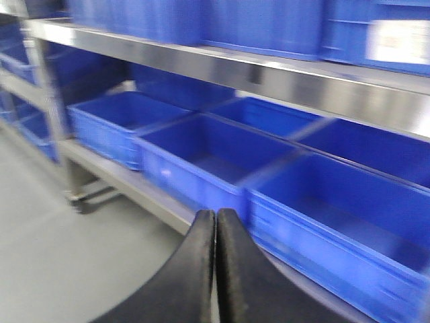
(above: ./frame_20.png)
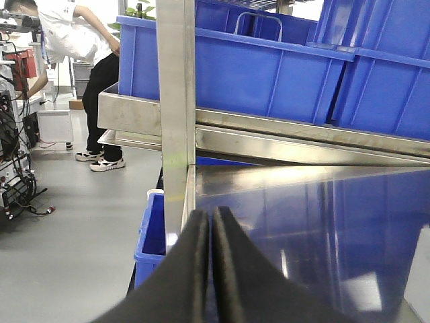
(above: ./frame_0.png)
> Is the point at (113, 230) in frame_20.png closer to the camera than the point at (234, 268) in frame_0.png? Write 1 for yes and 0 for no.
0
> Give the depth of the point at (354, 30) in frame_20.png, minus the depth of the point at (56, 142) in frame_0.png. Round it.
-8 feet
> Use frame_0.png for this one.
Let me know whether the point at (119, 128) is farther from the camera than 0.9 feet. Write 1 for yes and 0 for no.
1
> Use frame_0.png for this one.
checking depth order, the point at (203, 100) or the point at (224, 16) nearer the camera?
The point at (203, 100)
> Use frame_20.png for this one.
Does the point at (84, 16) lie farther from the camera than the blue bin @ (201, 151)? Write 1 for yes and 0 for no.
0
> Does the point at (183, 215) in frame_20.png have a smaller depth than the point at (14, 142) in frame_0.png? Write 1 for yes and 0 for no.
1
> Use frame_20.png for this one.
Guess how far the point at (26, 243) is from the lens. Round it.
Approx. 5 feet
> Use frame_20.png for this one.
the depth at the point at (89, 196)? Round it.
Approx. 6 feet
